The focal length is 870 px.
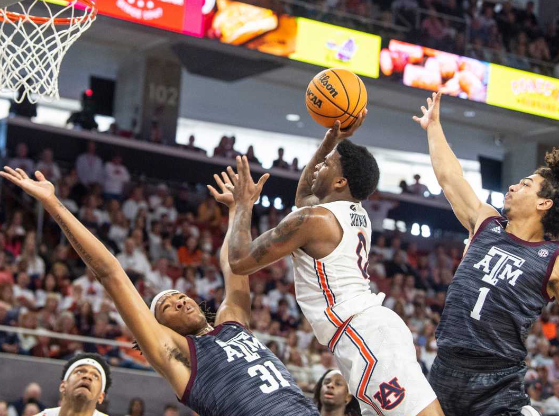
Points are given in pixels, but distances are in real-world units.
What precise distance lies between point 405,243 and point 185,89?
5918 millimetres

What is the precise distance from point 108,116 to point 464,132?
8263 mm

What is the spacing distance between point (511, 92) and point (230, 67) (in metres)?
5.69

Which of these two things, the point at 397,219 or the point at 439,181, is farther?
the point at 397,219

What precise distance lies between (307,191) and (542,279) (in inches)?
54.4

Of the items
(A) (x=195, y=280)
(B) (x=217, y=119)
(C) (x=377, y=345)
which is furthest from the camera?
(B) (x=217, y=119)

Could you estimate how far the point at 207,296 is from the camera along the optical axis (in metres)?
12.3

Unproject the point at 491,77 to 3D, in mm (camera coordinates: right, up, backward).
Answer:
(4125, 2536, -16773)

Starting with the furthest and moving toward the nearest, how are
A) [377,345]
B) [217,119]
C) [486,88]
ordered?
1. [217,119]
2. [486,88]
3. [377,345]

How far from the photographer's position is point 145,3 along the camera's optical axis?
44.8 ft

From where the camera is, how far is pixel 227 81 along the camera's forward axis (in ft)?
52.5

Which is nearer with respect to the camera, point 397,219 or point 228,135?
point 397,219

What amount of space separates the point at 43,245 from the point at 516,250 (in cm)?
913

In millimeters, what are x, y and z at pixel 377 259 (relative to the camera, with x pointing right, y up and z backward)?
(1776, -927, -15715)

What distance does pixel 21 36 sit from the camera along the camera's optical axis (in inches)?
262

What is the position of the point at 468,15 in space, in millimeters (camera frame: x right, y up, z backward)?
(4021, 4094, -18309)

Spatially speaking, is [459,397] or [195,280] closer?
[459,397]

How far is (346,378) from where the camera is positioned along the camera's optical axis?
14.3 feet

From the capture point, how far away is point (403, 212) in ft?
58.0

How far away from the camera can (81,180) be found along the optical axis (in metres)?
14.2

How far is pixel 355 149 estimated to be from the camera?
4566 mm

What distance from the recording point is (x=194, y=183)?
1570cm

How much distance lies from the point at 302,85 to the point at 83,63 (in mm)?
4374
